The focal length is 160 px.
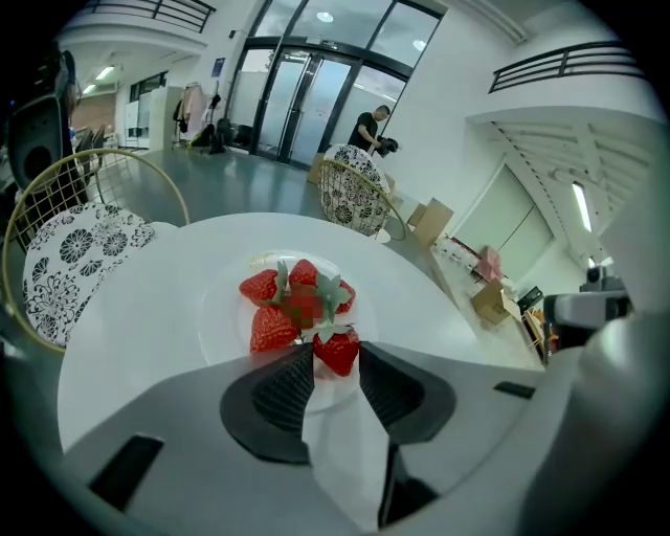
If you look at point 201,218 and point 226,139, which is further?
point 226,139

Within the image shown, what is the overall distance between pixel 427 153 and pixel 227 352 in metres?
3.56

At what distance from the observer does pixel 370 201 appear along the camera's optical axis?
54.8 cm

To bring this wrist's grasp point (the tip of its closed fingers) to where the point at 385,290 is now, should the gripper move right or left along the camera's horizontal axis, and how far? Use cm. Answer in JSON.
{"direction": "right", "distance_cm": 6.0}

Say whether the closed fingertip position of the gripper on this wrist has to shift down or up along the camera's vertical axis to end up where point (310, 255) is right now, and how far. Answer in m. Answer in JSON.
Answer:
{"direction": "up", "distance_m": 0.067}

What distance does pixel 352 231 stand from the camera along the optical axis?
0.985 ft

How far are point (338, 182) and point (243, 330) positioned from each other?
0.62 m

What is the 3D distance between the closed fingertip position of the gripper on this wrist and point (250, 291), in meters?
0.08

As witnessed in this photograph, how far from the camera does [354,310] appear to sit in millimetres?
160

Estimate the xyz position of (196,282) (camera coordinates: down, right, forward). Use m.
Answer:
(0.015, -0.133, 0.120)

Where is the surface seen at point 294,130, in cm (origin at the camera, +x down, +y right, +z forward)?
(-282.5, -87.4, 262.1)

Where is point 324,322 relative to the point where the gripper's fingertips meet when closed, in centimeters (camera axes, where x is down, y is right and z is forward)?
(-0.4, -1.9, 2.2)

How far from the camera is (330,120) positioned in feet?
7.94

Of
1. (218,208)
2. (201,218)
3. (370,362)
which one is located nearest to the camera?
(370,362)

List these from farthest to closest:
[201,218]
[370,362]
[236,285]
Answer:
[201,218] > [236,285] > [370,362]

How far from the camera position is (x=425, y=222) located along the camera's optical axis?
2.99m

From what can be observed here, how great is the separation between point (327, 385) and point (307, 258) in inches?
5.65

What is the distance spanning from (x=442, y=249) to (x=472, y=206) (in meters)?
1.19

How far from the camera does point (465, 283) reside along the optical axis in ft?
9.03

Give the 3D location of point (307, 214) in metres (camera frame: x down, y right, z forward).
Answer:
(-0.704, -0.399, 2.053)

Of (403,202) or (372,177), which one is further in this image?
(403,202)

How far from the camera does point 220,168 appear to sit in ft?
6.94

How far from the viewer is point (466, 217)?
9.317 ft

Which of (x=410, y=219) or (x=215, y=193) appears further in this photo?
(x=410, y=219)

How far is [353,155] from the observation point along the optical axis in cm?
47.6

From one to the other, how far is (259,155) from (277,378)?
4.33 m

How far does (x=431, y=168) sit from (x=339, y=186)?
300.7cm
